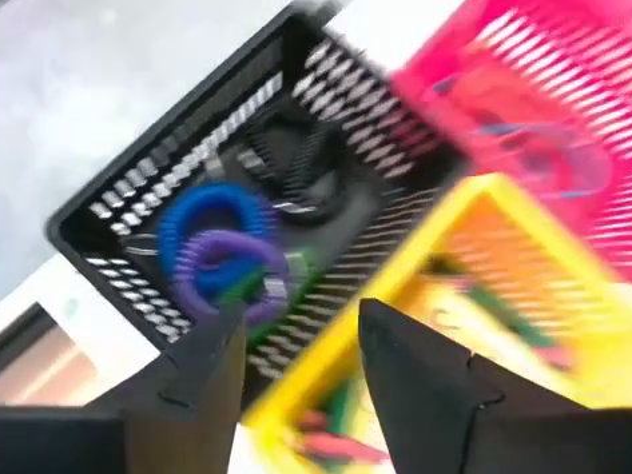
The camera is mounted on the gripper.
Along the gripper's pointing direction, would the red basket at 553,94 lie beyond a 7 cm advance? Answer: yep
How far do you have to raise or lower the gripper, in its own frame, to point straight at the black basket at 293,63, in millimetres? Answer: 64 mm up
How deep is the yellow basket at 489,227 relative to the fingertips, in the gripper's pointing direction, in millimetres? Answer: approximately 92 mm
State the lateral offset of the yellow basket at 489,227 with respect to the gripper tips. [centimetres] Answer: 9.3 cm to the right
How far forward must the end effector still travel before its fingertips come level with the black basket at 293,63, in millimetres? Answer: approximately 139 mm
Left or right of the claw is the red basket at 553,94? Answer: right
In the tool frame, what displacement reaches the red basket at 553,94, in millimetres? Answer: 150 mm to the right, then 50 mm up, then 157 mm forward
